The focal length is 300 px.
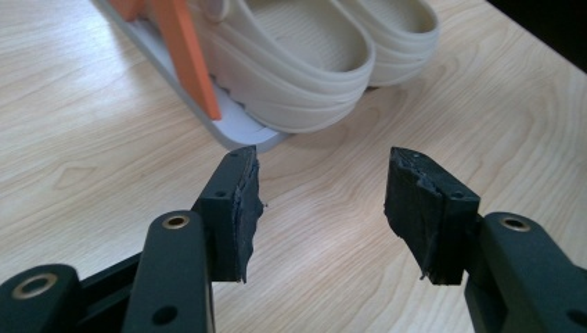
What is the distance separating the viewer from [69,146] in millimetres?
172

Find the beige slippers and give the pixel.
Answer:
[312,63]

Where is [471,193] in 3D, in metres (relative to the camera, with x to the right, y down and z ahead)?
(0.044, 0.007, 0.075)

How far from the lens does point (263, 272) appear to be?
165 mm

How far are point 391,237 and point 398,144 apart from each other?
0.08 meters

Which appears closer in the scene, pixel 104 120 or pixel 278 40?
pixel 104 120

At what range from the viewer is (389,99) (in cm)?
27.7

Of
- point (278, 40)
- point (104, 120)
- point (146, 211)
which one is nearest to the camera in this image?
point (146, 211)

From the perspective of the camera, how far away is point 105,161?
0.17 m

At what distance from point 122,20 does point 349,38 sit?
0.17 metres

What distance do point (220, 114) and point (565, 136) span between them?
370 millimetres

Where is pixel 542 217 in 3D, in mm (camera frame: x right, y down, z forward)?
(208, 42, 250)

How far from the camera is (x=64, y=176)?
0.16 m

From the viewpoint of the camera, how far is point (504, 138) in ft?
0.97

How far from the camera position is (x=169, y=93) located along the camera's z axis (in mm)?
211

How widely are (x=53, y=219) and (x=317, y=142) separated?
16.4 centimetres

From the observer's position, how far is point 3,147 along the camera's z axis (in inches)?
6.38

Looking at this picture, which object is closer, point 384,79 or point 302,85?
point 302,85
